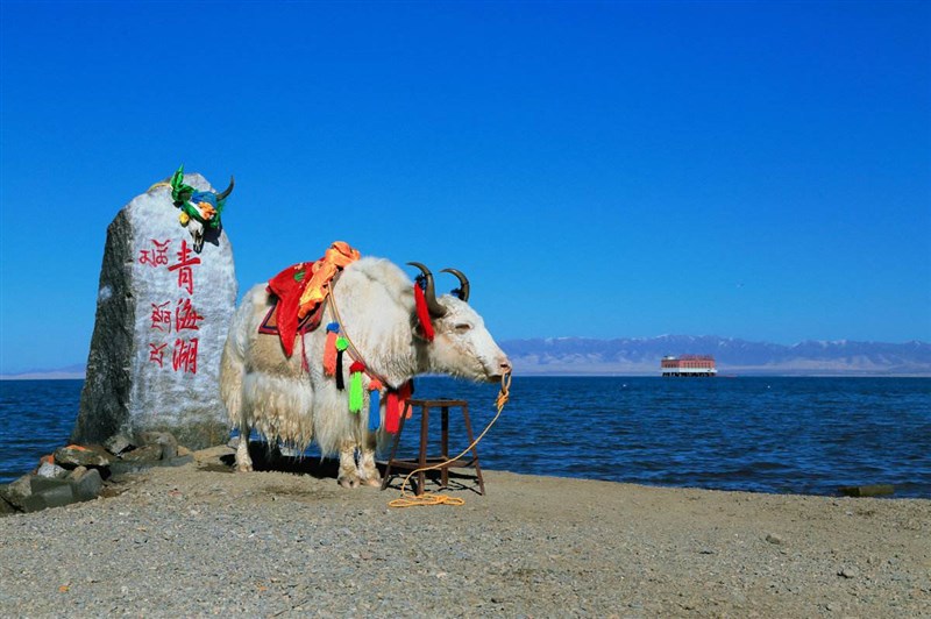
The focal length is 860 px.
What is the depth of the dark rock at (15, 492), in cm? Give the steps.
Endpoints: (20, 477), (19, 510)
Real span ≈ 32.5 cm
Span in pixels = √((20 - 19)² + (510 - 477)²) = 33 px
Depth = focal length · real span / span in pixels = 860 · 32.5 / 33 = 847.0 cm
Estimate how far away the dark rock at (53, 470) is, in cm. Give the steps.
Endpoints: (38, 466), (64, 475)
Real span ≈ 32.3 cm
Span in pixels = √((64 - 38)² + (475 - 466)²) = 28 px
Depth = focal length · real span / span in pixels = 860 · 32.3 / 28 = 992.1 cm
